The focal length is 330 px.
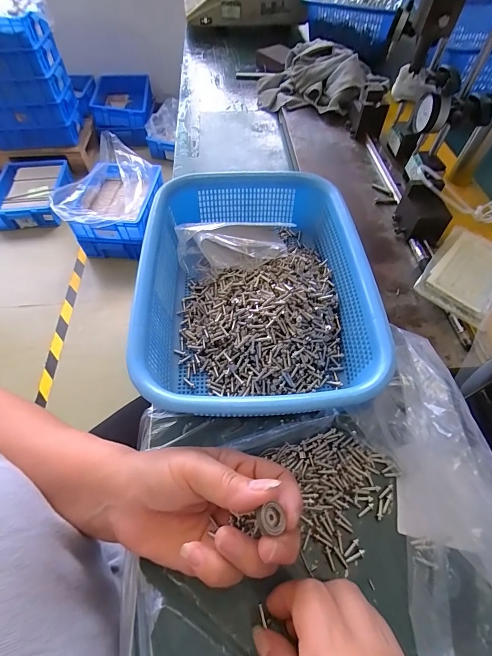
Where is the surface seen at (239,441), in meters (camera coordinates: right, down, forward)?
(-0.005, 0.094, 0.271)

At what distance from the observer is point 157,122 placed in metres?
1.83

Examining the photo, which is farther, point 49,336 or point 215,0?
point 49,336

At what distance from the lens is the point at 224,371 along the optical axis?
309mm

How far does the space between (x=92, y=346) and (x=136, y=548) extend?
3.432ft

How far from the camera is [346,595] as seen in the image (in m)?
0.19

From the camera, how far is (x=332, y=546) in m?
0.24

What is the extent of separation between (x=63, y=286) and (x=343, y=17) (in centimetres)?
128.5

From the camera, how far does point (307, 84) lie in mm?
593

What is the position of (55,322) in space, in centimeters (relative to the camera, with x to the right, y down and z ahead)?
(-74.8, -2.0, 129.8)

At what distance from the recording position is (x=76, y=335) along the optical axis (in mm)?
1266

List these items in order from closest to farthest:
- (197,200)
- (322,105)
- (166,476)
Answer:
1. (166,476)
2. (197,200)
3. (322,105)

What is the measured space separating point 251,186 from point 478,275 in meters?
0.27

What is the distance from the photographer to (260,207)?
0.42 m

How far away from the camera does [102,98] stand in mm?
2101

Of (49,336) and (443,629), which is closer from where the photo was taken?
(443,629)

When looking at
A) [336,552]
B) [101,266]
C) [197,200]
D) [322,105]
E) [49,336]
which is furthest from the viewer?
[101,266]

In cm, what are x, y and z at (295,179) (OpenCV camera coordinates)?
(5.8, -17.4, 38.8)

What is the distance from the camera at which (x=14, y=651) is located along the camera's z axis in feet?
0.50

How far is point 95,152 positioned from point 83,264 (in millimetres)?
874

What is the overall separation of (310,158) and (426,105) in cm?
18.0

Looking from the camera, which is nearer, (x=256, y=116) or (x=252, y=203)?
(x=252, y=203)

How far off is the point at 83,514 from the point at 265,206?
0.37 m
